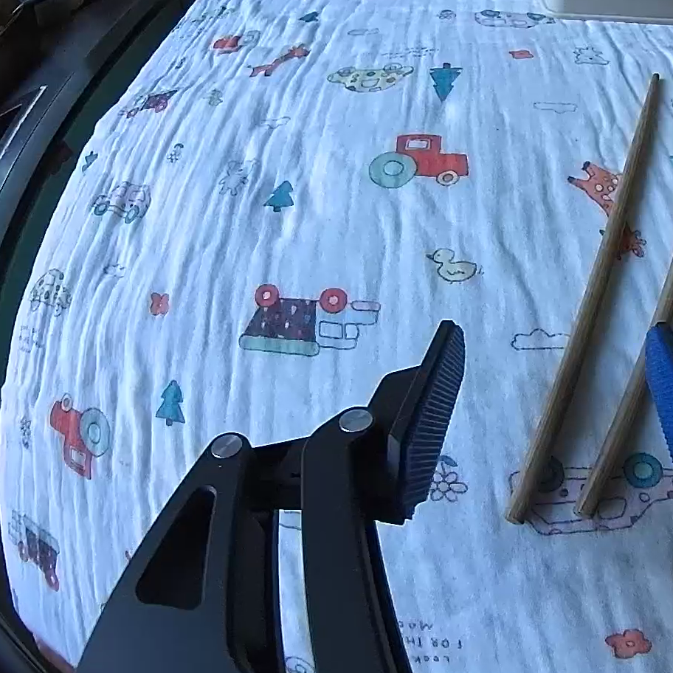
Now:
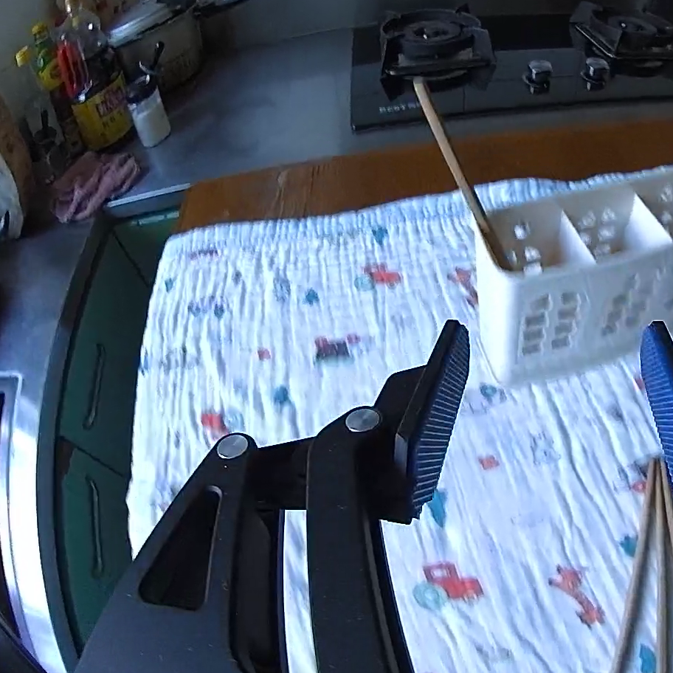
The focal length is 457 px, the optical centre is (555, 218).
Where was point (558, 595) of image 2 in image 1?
[578, 198]
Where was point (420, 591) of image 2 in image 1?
[381, 164]
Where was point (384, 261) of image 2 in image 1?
out of view
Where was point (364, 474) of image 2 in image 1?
on the gripper
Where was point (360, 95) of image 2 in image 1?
out of view
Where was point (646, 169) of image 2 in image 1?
out of view
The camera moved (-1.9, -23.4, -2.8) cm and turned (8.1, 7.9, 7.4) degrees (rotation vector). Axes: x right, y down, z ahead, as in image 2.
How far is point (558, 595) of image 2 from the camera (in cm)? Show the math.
Match in image 1: (578, 198)
Lens distortion: too large to triangulate
Depth by eye: about 22.9 cm
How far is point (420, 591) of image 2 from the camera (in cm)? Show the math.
Match in image 1: (381, 164)
Lens distortion: too large to triangulate
Depth by eye: about 21.7 cm
